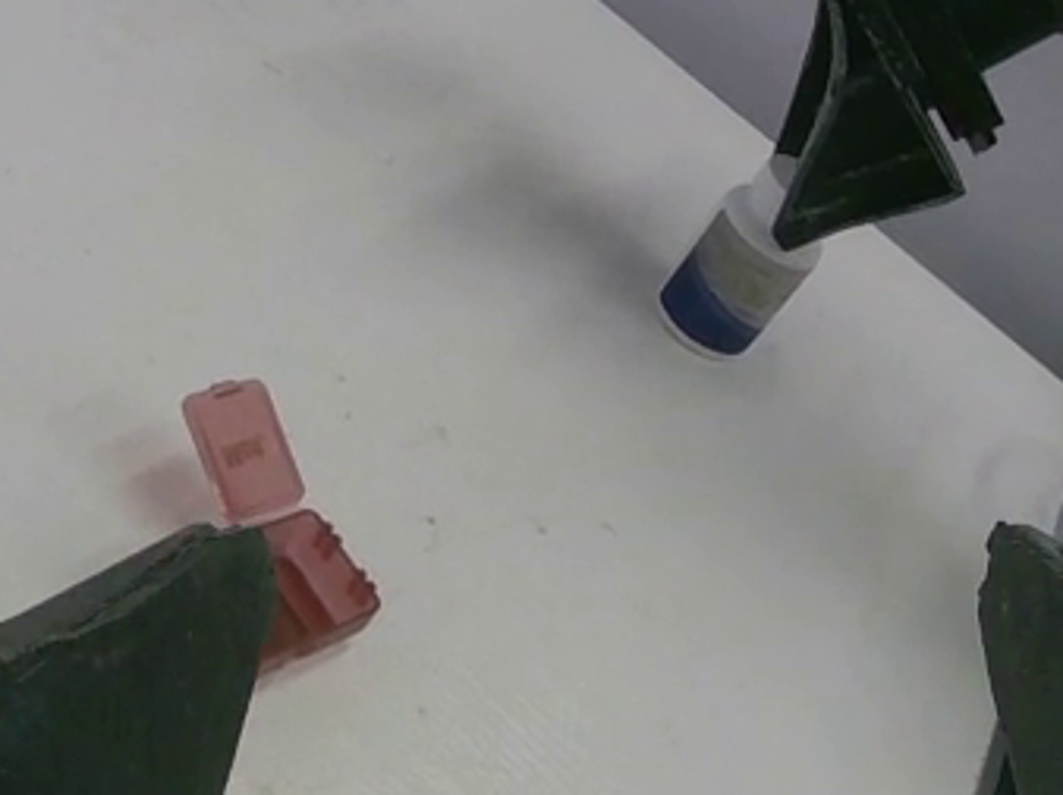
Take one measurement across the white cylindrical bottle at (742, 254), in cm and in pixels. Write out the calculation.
True size ≈ 4.5 cm
Edge pixels: (709, 230), (793, 290)
Size in pixels = sqrt((793 - 709)^2 + (290 - 230)^2) = 103 px
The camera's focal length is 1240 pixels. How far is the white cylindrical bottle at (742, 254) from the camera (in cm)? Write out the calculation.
Distance = focal length * true size / size in pixels = 1240 * 4.5 / 103 = 54.2 cm
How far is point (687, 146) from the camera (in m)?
0.698
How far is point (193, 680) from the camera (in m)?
0.128
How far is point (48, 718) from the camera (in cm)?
9.7
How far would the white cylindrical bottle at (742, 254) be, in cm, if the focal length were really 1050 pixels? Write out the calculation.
Distance = focal length * true size / size in pixels = 1050 * 4.5 / 103 = 45.9 cm
